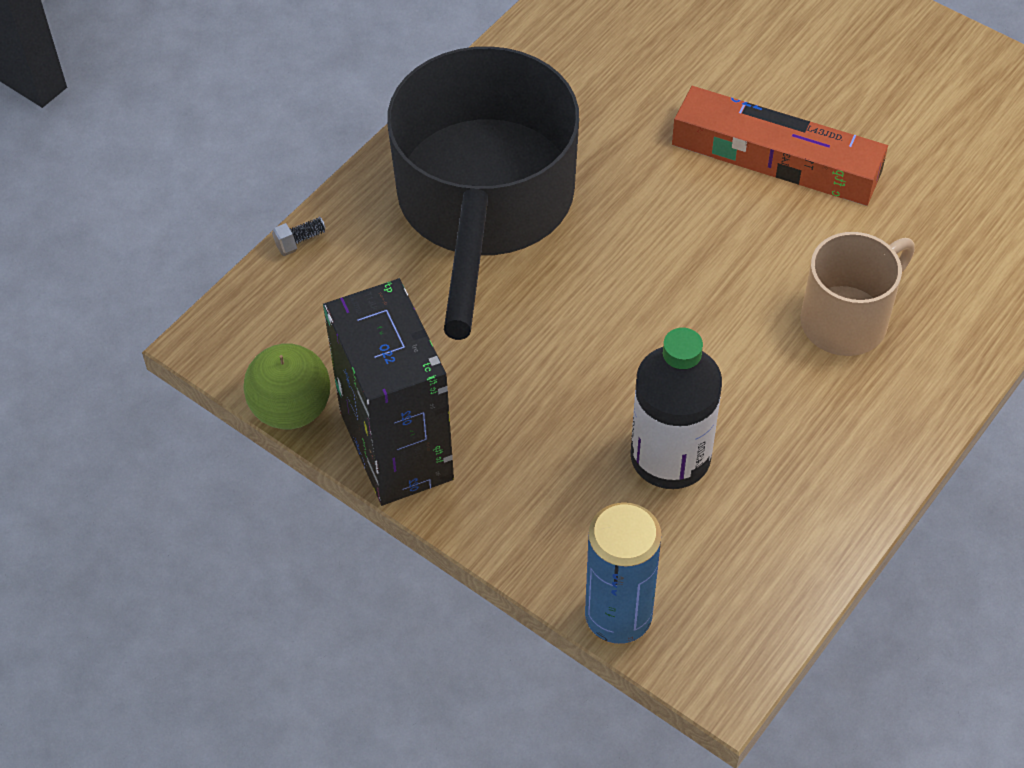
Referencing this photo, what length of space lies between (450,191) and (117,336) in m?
1.254

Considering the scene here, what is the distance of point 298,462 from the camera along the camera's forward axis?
1545 mm

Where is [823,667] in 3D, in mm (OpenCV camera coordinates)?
(407, 371, 2403)

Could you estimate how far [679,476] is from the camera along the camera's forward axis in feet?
4.918

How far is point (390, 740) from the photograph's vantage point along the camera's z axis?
2.352 meters

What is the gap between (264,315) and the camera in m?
1.621

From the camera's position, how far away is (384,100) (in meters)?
2.983

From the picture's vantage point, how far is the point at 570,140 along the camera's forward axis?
5.272 ft

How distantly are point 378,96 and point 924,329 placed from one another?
1557mm

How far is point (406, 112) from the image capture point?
1.677 meters

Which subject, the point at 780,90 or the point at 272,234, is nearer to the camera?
the point at 272,234

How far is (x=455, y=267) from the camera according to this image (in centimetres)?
150.9

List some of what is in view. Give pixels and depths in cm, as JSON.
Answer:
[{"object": "box", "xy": [390, 390], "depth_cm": 138.6}, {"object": "bolt", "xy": [296, 234], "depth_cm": 165.0}]

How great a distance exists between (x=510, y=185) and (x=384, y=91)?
1.463 meters

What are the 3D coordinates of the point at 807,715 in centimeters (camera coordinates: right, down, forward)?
(38.0, 42.6, 236.5)

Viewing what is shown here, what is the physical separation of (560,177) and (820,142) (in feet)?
0.819

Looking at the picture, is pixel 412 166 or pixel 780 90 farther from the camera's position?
pixel 780 90

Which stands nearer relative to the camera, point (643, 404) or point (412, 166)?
point (643, 404)
